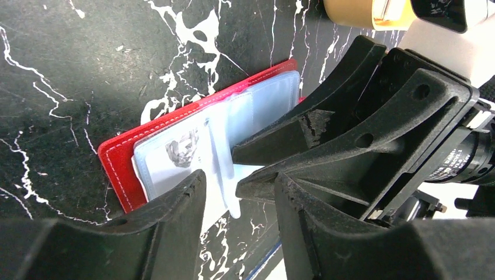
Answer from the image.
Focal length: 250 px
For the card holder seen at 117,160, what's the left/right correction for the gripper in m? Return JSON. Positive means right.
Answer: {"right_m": -0.058}
